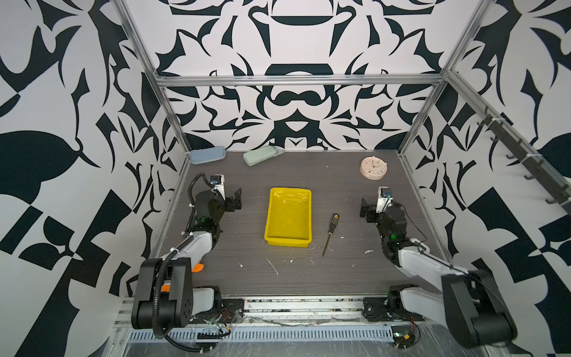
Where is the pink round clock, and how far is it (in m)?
(374, 167), 1.129 m
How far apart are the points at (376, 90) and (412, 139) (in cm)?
36.1
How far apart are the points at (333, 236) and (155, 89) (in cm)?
97.8
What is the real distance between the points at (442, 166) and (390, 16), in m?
0.630
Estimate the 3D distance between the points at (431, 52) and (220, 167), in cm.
106.5
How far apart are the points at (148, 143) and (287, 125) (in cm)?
62.9
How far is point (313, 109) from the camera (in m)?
1.092
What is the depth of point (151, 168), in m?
0.954
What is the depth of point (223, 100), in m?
1.034
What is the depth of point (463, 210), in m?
0.852
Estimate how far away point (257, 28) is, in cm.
81.8
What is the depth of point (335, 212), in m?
0.993
